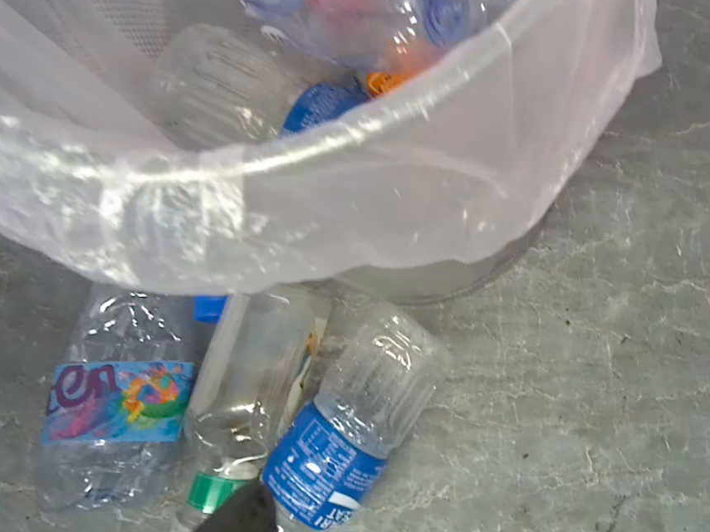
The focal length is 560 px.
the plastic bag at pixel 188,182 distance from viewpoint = 16.3 centimetres.
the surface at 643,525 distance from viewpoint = 34.0 centimetres.
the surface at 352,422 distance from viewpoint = 36.3 centimetres.
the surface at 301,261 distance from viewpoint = 17.8 centimetres.
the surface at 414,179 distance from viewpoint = 16.6 centimetres.
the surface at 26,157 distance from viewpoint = 18.2 centimetres.
